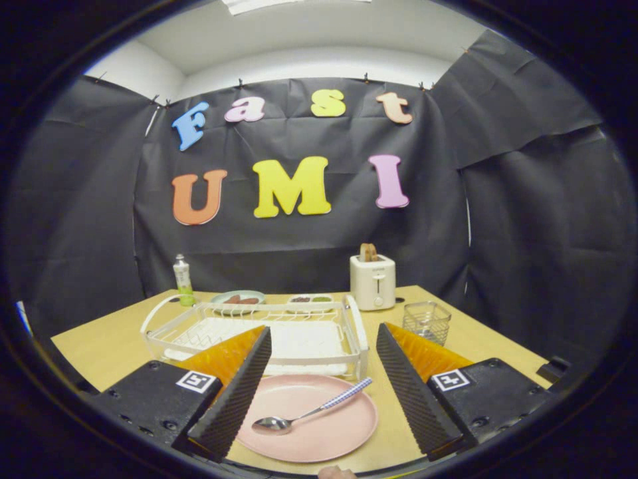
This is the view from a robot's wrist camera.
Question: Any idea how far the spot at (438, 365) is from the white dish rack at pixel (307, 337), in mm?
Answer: Estimated: 415 mm.

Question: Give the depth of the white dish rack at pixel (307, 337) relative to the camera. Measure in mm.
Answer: Maybe 438 mm.

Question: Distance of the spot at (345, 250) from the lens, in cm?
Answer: 92.7 cm from the camera.

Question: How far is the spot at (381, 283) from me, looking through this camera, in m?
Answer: It's 0.583 m away.

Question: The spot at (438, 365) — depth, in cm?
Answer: About 7.6 cm.

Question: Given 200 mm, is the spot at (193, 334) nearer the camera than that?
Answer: no

